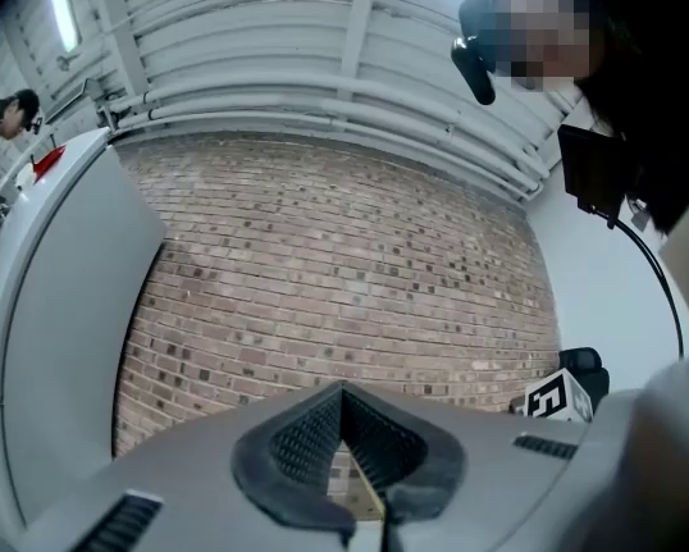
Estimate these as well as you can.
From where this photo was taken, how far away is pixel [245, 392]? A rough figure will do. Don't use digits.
twenty-three inches
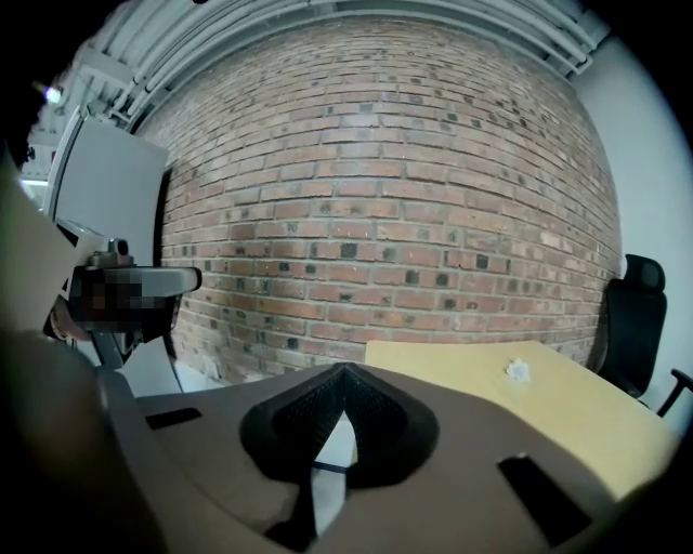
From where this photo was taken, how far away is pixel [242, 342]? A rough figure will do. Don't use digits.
twenty-one inches
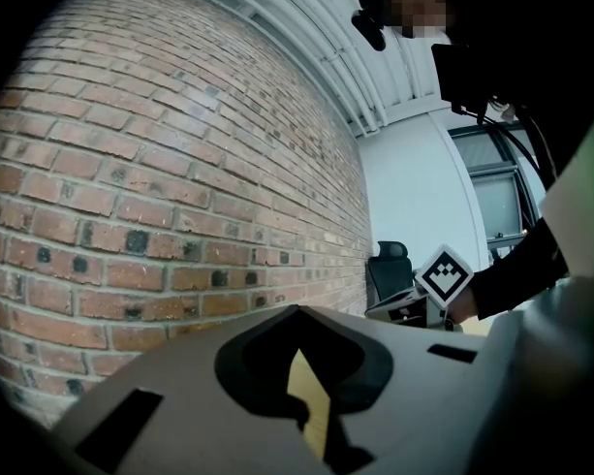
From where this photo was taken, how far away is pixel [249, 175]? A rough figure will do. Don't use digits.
fifteen inches
